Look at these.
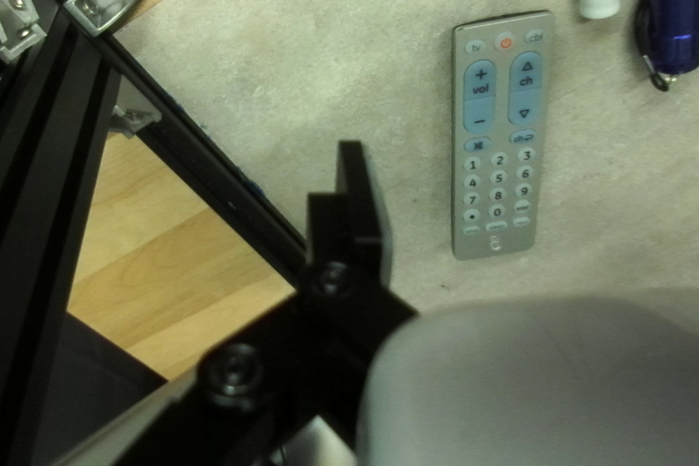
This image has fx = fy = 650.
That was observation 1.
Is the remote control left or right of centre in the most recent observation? Right.
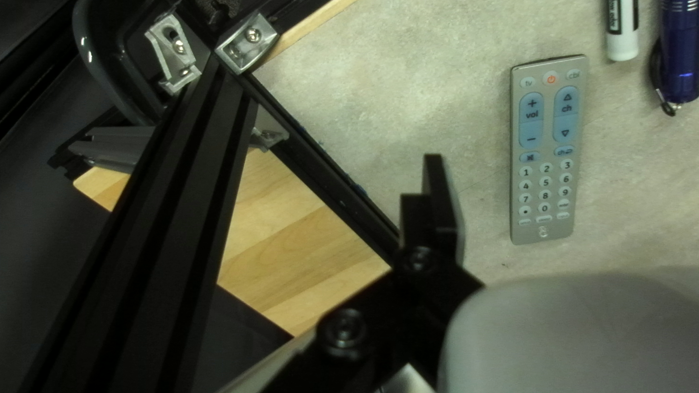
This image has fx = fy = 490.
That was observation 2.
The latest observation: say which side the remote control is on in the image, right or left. Right.
